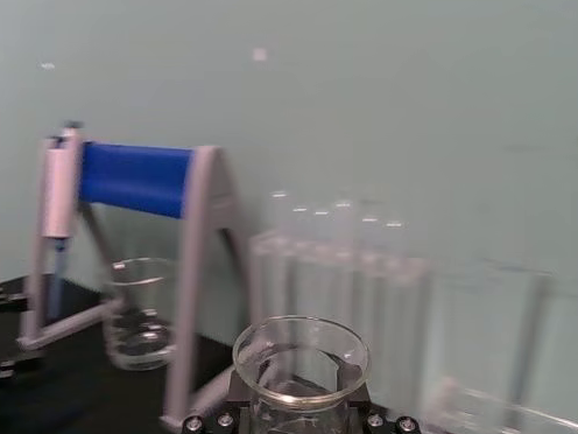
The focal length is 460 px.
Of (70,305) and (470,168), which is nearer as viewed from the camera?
(470,168)

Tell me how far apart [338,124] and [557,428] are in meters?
0.321

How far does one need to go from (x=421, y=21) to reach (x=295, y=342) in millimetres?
313

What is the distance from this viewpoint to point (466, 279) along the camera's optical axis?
40.2 centimetres

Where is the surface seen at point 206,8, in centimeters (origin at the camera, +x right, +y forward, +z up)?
(-9.0, 50.6, 22.6)

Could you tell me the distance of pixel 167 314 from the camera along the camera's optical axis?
54.9 cm

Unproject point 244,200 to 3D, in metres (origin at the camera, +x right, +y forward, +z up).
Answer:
(-0.053, 0.537, 0.019)

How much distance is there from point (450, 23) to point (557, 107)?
0.103 m

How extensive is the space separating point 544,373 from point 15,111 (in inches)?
34.10

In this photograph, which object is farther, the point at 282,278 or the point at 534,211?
the point at 282,278

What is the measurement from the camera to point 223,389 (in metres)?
0.490

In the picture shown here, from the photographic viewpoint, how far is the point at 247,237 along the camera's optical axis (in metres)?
0.486

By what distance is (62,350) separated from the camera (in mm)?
585

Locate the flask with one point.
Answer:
[300,384]

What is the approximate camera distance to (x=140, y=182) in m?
0.483

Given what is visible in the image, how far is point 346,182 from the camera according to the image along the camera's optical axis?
0.452 metres

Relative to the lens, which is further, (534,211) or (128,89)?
(128,89)

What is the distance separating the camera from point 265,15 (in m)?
0.464
